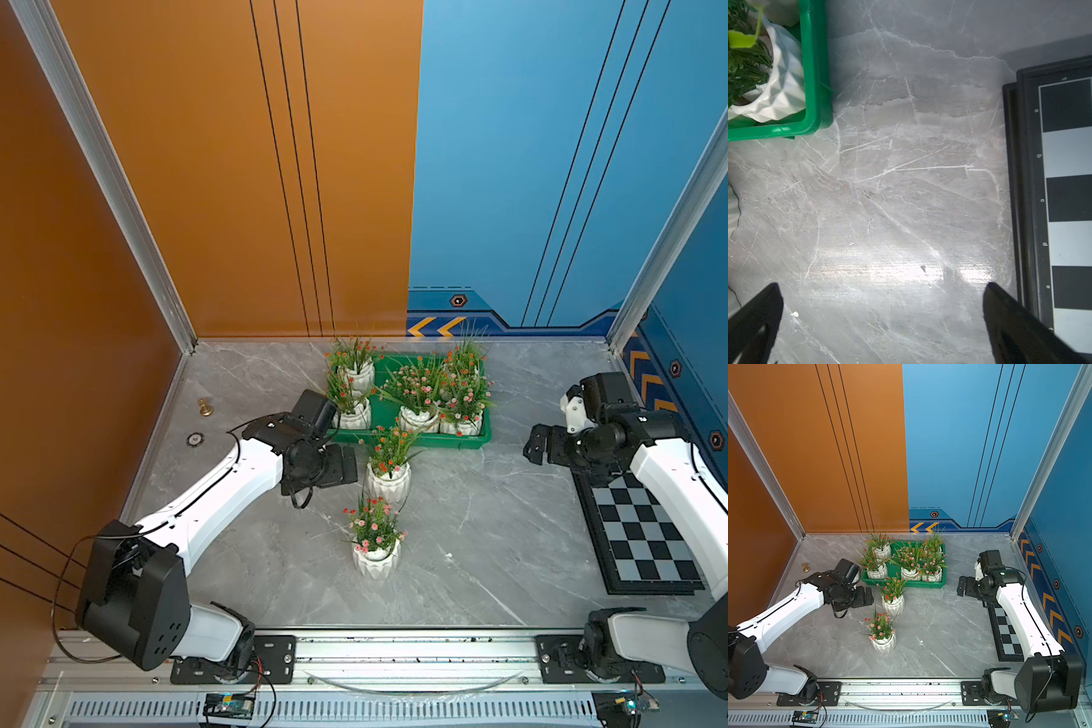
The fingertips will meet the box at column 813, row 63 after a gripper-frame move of 6.6 centimetres to the left, 9.2 centimetres up and 15.3 centimetres forward.
